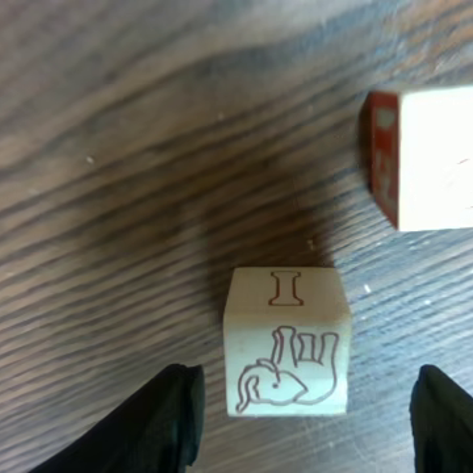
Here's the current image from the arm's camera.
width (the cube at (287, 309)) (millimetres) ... 30
